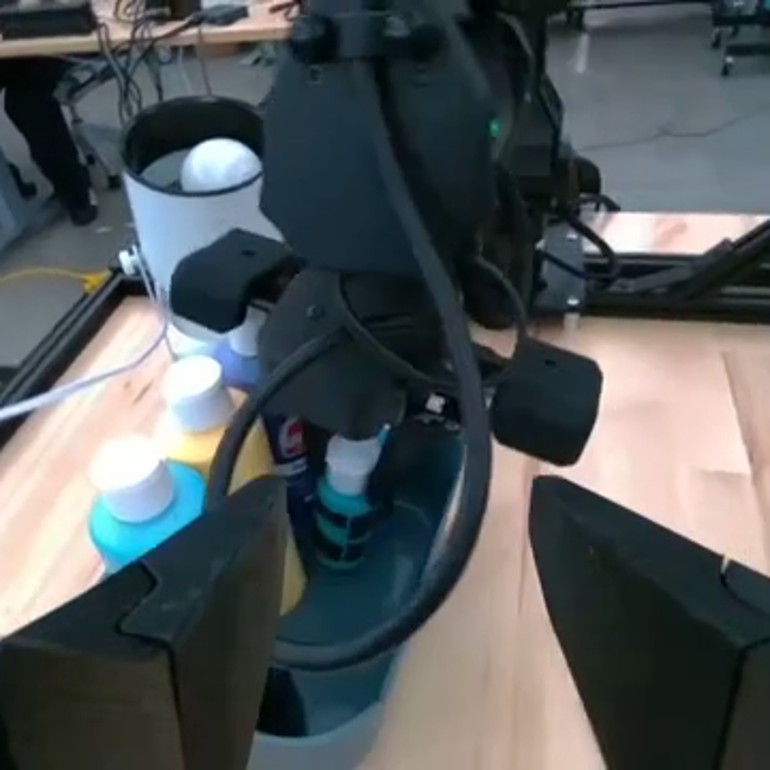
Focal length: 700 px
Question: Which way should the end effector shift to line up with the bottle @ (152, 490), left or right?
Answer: left

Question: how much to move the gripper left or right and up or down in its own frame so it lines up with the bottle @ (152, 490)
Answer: left 86 mm, down 71 mm

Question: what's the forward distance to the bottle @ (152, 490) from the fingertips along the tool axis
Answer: 140 mm

